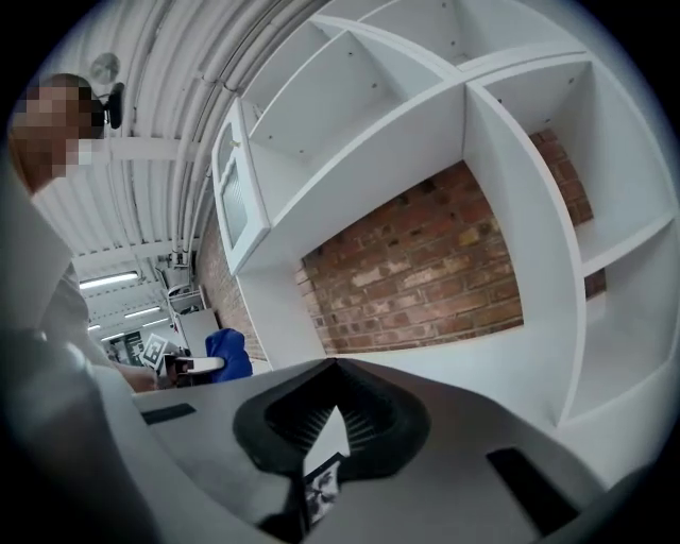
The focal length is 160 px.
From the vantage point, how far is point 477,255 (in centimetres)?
35.3

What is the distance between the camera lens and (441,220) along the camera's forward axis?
0.392 meters

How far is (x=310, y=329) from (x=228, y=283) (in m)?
1.228

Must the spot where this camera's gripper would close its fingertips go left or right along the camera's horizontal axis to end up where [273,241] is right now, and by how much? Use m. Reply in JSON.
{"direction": "left", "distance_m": 0.163}

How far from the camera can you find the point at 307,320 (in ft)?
2.148

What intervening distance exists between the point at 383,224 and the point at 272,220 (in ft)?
1.103

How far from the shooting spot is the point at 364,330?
1.987 ft

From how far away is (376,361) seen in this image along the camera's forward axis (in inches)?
19.57

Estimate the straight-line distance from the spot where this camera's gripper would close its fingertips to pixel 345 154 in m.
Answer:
0.245

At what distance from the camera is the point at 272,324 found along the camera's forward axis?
53.7 cm

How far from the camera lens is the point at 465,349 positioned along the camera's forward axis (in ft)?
1.093

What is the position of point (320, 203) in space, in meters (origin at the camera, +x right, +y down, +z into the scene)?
(-0.039, -0.146, 0.302)

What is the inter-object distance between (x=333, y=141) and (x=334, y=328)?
72.9 centimetres

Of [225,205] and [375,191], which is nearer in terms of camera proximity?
[375,191]

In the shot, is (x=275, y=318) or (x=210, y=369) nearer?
(x=210, y=369)

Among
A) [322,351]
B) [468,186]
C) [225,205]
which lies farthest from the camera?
[322,351]

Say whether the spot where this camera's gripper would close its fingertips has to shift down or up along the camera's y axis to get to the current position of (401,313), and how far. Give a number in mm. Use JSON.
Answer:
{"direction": "down", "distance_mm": 73}

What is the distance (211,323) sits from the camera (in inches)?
69.80

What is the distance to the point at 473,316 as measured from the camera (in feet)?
1.244

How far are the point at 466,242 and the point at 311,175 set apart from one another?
53.5 centimetres

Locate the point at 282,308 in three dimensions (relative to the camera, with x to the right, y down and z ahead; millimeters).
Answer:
(-222, 124, 588)

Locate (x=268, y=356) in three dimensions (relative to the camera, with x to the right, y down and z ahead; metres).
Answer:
(-0.243, 0.271, 0.483)

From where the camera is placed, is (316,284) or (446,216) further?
(316,284)

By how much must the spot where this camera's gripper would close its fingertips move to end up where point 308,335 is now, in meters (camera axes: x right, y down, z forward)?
(-0.122, 0.190, 0.525)

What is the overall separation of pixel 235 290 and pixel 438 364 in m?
1.555

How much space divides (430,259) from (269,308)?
560mm

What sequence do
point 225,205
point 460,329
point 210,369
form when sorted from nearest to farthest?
point 210,369
point 460,329
point 225,205
